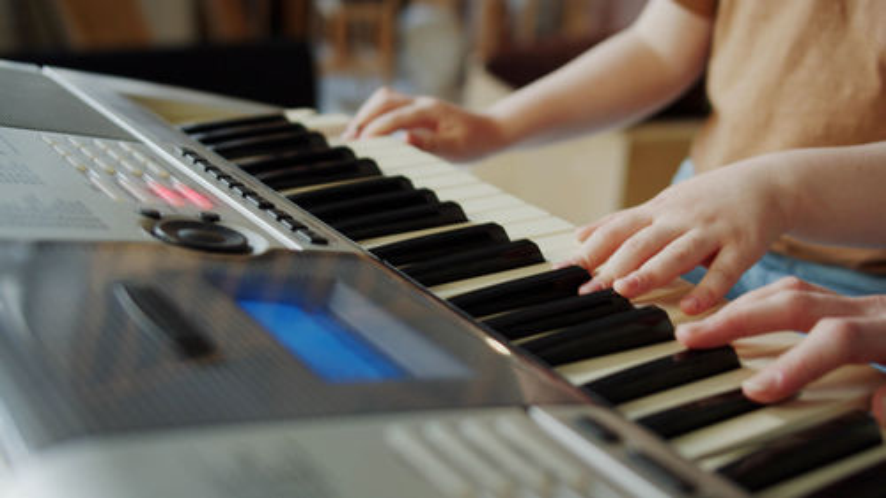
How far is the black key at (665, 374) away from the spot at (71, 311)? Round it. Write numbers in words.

Twenty-nine centimetres.

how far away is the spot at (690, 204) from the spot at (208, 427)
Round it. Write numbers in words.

Thirty-six centimetres.

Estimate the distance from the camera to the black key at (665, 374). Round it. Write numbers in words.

Sixty-seven centimetres.

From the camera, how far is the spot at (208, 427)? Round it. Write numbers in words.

Fifty-six centimetres.

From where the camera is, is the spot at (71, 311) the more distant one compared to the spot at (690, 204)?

No.

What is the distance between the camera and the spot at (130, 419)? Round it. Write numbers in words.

Fifty-six centimetres.

